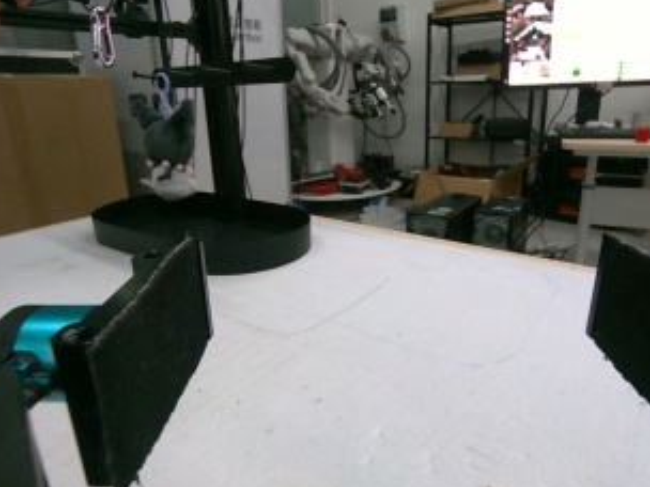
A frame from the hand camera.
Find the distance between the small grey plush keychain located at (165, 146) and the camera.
approximately 59cm
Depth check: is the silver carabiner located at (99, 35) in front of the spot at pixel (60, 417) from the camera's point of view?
no
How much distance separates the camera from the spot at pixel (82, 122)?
approximately 192cm
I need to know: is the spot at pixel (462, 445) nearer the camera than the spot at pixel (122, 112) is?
yes
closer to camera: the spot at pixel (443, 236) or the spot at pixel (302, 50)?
the spot at pixel (443, 236)
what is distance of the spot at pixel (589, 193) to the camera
approximately 165cm
